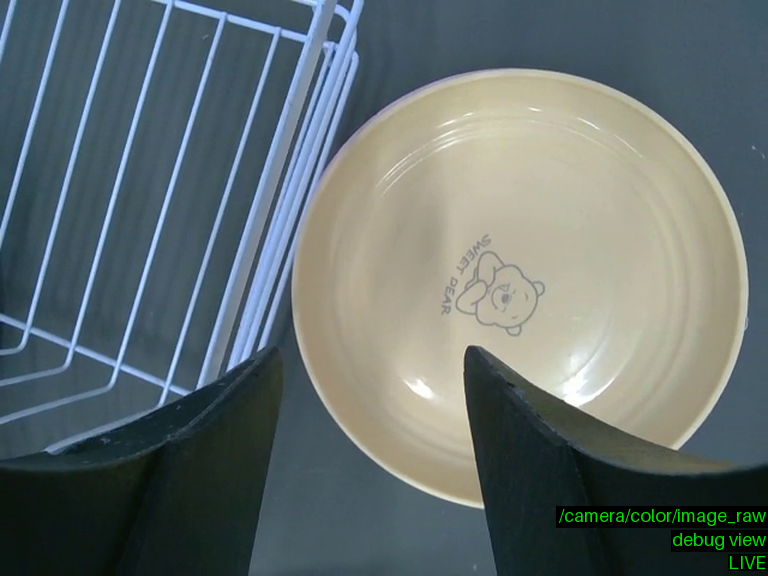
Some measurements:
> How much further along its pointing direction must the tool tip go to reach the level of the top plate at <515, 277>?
7.5 cm
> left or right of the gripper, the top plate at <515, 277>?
Right
